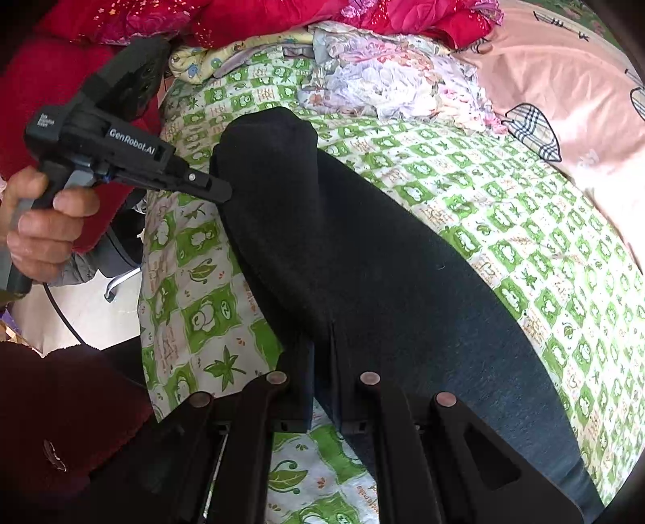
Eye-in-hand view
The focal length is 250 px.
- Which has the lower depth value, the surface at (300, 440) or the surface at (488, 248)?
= surface at (300, 440)
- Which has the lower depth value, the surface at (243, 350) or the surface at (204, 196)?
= surface at (243, 350)
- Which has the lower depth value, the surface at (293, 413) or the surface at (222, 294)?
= surface at (293, 413)
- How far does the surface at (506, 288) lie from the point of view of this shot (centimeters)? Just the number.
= 19.0
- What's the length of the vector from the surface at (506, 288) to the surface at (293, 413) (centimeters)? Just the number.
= 22.6
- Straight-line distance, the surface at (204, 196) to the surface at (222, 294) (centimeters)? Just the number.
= 8.1
